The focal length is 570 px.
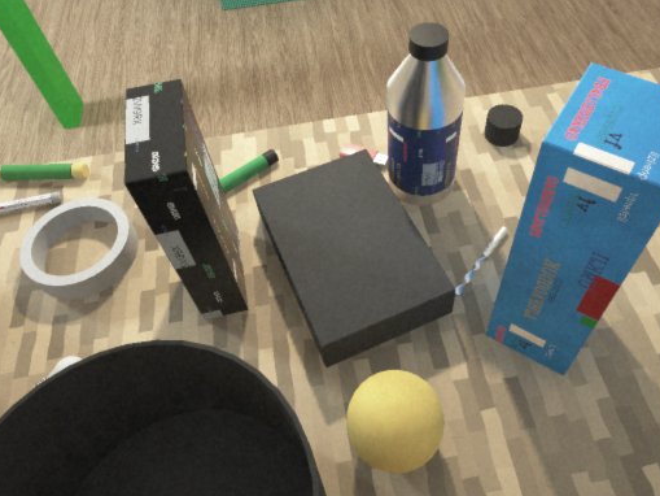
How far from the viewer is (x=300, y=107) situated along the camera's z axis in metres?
1.86

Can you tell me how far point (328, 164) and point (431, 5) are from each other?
1.84 metres

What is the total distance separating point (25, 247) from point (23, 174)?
0.355ft

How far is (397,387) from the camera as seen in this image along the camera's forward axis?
37.2 cm

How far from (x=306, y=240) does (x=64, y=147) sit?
1631mm

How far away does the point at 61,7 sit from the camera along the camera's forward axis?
2.31m

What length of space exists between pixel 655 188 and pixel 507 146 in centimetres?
32.3

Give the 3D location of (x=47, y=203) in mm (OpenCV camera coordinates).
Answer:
(-278, -44, 573)

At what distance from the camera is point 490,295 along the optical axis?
18.68 inches

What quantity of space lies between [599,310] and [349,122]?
0.35 metres

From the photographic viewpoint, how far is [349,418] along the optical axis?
38.2 centimetres

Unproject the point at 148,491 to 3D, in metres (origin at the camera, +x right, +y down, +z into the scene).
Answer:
(-0.126, 0.170, 0.411)

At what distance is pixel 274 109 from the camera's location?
1.86 meters

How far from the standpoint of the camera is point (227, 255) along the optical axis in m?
0.43

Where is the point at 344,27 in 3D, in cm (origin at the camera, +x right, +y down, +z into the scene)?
(5.4, -81.7, 208.1)

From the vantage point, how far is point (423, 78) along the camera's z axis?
0.43m

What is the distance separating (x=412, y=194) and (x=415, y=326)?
0.427 ft

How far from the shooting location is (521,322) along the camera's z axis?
40.8cm
